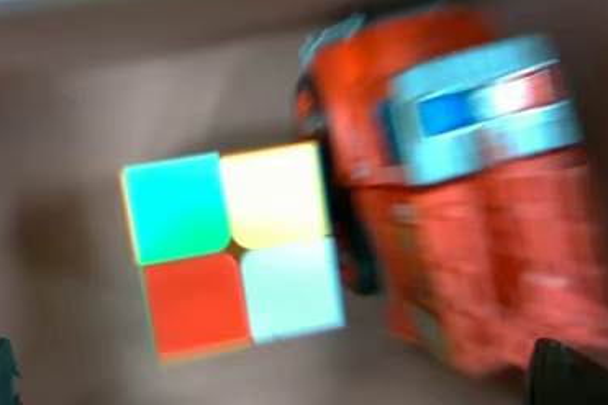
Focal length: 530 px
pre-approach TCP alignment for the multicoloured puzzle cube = 0.009 metres left, 0.012 metres up
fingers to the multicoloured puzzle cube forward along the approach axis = 0.033 metres
